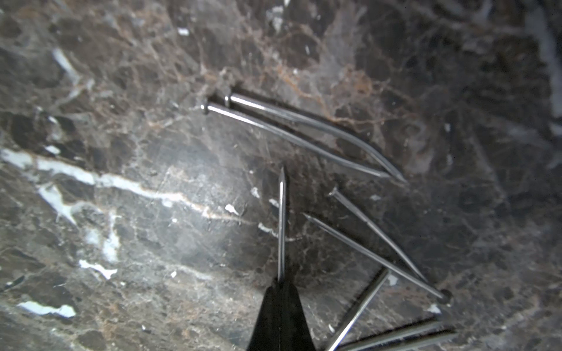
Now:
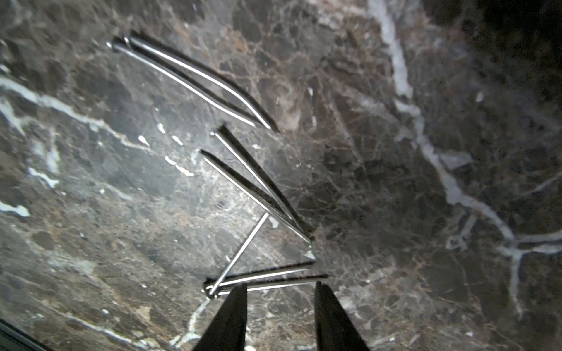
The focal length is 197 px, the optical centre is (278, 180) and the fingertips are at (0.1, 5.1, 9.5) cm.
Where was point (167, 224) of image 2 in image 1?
[256, 300]
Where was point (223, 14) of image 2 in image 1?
[344, 54]
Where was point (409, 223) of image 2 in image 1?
[559, 256]
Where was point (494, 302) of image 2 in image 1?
out of view
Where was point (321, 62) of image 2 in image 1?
[462, 93]
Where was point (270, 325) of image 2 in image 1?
out of view
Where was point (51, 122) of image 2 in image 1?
[112, 204]
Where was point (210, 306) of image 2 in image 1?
out of view
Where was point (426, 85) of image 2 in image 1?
out of view
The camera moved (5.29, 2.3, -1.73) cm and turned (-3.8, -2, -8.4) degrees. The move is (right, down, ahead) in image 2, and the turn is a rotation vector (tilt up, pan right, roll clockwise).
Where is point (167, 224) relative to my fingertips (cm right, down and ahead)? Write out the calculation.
Match in image 1: (256, 300)
Lens distortion: small
With the camera's turn undone = (256, 300) rotated by (3.8, 2, 8.4) degrees = (248, 279)
Parallax in x = 248 - 167 = 81 px
Pixels from centre = 248 - 278 = -30 px
Depth = (focal length * move right - pixels from centre * move ahead) / parallax = (197 * 5.29 - (-30) * (-1.73)) / 81 = (1042.13 - 51.9) / 81 = 990.23 / 81 = 12.2 cm
Right of the camera = (x - centre x) * depth / focal length = (167 - 278) * 12.2 / 197 = -6.9 cm
Down from the camera = (y - centre y) * depth / focal length = (224 - 180) * 12.2 / 197 = 2.7 cm
Offset = (right, down, depth) - fingertips = (-6.9, 2.7, 12.2) - (0.1, 5.1, 9.5) = (-7.0, -2.4, 2.7) cm
Would the fingertips close on that exact spot? no
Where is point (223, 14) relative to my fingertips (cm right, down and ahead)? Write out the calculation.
Match in image 1: (344, 54)
Lens distortion: small
With the camera's turn undone = (344, 54) rotated by (3.8, 2, 8.4) degrees = (375, 45)
Parallax in x = 375 - 223 = 152 px
Pixels from centre = 375 - 278 = 97 px
Depth = (focal length * move right - pixels from centre * move ahead) / parallax = (197 * 5.29 - 97 * (-1.73)) / 152 = (1042.13 - (-167.81)) / 152 = 1209.94 / 152 = 8.0 cm
Right of the camera ~ -2.2 cm
Down from the camera ~ -6.3 cm
Offset = (right, down, depth) - fingertips = (-2.2, -6.3, 8.0) - (0.1, 5.1, 9.5) = (-2.3, -11.4, -1.5) cm
Would the fingertips close on that exact spot? no
